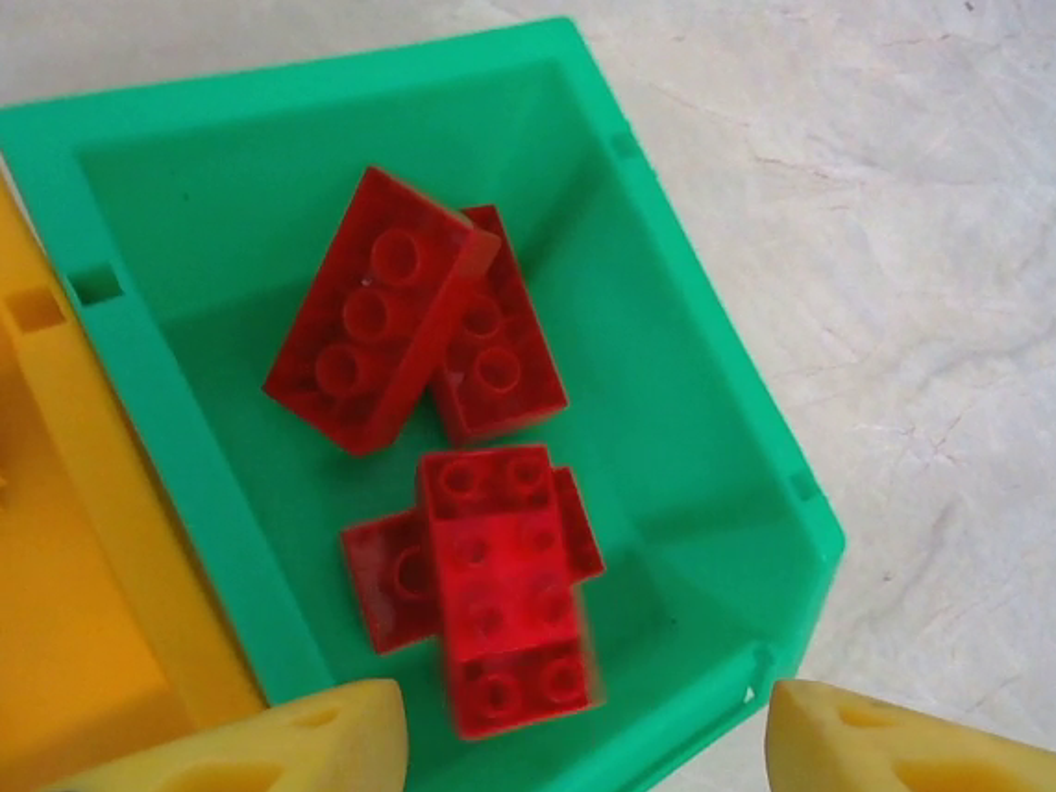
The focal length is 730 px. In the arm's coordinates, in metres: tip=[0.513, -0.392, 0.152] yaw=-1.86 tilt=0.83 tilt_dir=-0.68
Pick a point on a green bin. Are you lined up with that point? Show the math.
Green bin: pixel (703, 369)
Going straight down, the gripper lands at: (450, 697)
Gap right in the image ≈ 0.048 m
Gap up in the image ≈ 0.073 m
Image right, in the arm's axes = (cos(yaw), sin(yaw)) = (cos(-1.86), sin(-1.86)) = (-0.285, -0.958)
Image up, in the arm's axes = (-sin(yaw), cos(yaw)) = (0.958, -0.285)
Move = gap right × image right + gap up × image up = 0.048 × (-0.285, -0.958) + 0.073 × (0.958, -0.285) = (0.056, -0.067) m
New position = tip + move = (0.513, -0.392) + (0.056, -0.067) = (0.569, -0.459) m
Distance to move = √(0.056² + (-0.067)²) = 0.087 m
Lined up (within 0.02 m)? 0.087 ≥ 0.02, so no
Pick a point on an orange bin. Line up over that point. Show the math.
Orange bin: pixel (74, 556)
Going straight down, the gripper lands at: (450, 697)
Gap right in the image ≈ -0.085 m
Gap up in the image ≈ 0.032 m
Image right, in the arm's axes = (cos(yaw), sin(yaw)) = (cos(-1.86), sin(-1.86)) = (-0.285, -0.958)
Image up, in the arm's axes = (-sin(yaw), cos(yaw)) = (0.958, -0.285)
Move = gap right × image right + gap up × image up = -0.085 × (-0.285, -0.958) + 0.032 × (0.958, -0.285) = (0.055, 0.072) m
New position = tip + move = (0.513, -0.392) + (0.055, 0.072) = (0.568, -0.320) m
Distance to move = √(0.055² + 0.072²) = 0.091 m
Lined up already (within 0.02 m)? 0.091 ≥ 0.02, so no
